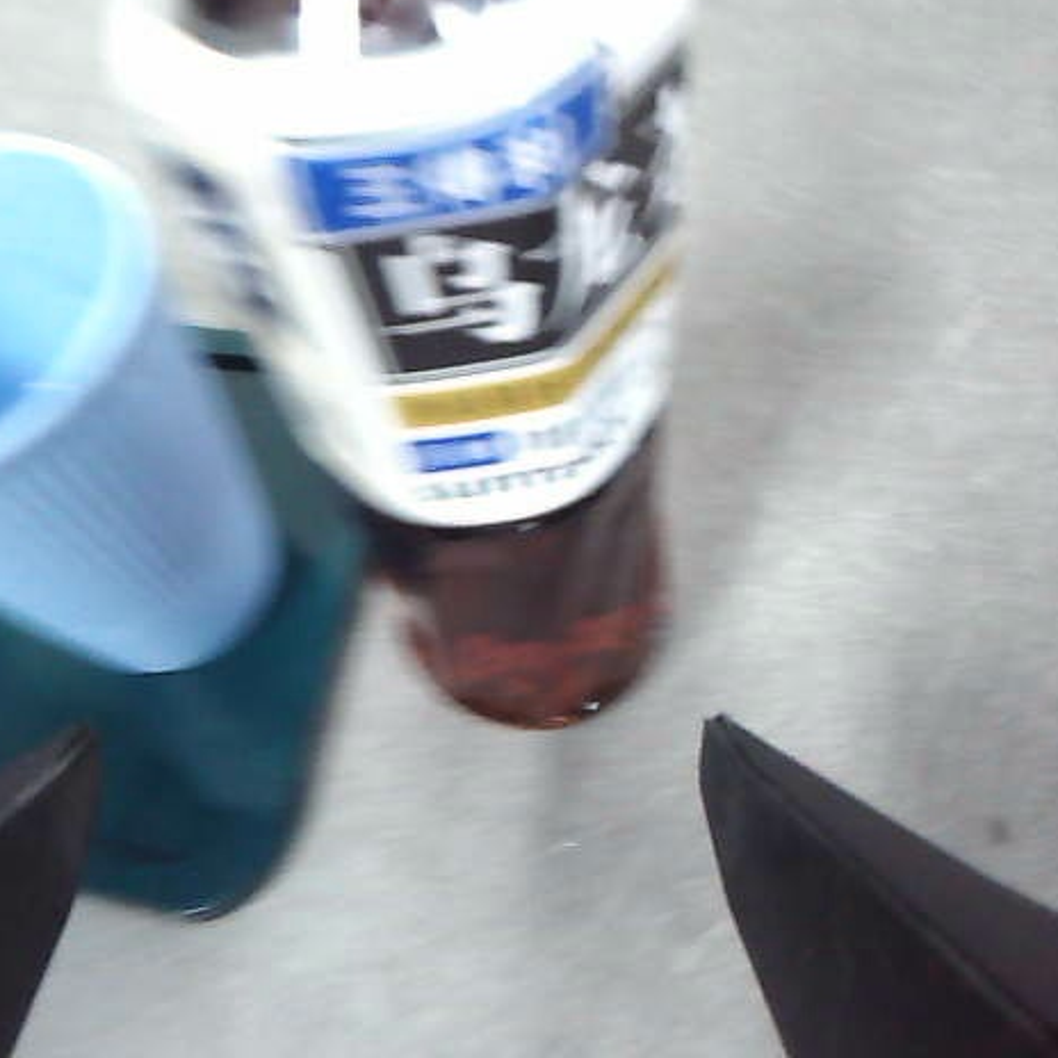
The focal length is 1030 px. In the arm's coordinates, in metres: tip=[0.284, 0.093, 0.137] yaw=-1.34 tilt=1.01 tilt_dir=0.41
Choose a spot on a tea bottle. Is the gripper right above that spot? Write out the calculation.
Tea bottle: at (493, 331)
Where the gripper would land: (548, 965)
Error right in the picture ≈ 0.018 m (measured parallel to the ground, though from here the point appears left of the landing spot)
Error up in the picture ≈ 0.040 m
Picture right, in the arm's axes = (cos(yaw), sin(yaw)) = (cos(-1.34), sin(-1.34)) = (0.229, -0.973)
Picture up, in the arm's axes = (-sin(yaw), cos(yaw)) = (0.973, 0.229)
Move = error right × picture right + error up × picture up = 0.018 × (0.229, -0.973) + 0.040 × (0.973, 0.229) = (0.043, -0.008) m
Goal = tip + move = (0.284, 0.093) + (0.043, -0.008) = (0.327, 0.085) m
Distance to move = √(0.043² + (-0.008)²) = 0.044 m
Lined up (within 0.02 m)? 0.044 ≥ 0.02, so no
